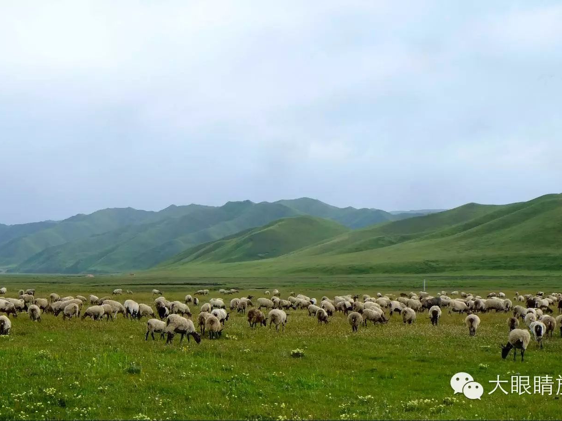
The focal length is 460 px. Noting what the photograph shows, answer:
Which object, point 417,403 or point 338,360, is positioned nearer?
point 417,403

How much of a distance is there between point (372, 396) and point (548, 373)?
831 centimetres

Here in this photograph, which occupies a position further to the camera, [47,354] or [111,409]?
[47,354]

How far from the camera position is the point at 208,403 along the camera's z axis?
42.7ft

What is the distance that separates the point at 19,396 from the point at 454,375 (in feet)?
46.1

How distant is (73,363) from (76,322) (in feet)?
44.5

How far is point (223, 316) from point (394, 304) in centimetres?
1579

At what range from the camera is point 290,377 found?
52.2 ft

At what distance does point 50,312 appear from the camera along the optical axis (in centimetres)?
3545

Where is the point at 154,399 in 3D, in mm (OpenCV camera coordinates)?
(-3621, 5401, 13243)

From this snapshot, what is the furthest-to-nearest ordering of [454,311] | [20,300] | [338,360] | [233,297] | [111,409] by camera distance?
[233,297]
[454,311]
[20,300]
[338,360]
[111,409]

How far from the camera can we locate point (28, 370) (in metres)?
15.2

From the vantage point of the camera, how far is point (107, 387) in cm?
1398

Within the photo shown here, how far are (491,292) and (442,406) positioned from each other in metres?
58.8

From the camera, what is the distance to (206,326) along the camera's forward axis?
24.4 metres

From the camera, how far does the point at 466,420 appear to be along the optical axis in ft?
38.6

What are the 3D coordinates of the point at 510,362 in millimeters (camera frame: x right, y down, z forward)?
(9436, 6276, 19092)

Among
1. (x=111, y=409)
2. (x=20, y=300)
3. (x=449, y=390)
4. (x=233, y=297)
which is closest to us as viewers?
(x=111, y=409)

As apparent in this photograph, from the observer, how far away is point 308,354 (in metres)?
20.0

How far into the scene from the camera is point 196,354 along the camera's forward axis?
763 inches

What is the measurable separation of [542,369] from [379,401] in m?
8.55

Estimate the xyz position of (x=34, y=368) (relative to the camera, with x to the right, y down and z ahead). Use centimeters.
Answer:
(-826, 531, 1552)

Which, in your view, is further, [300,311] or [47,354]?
[300,311]
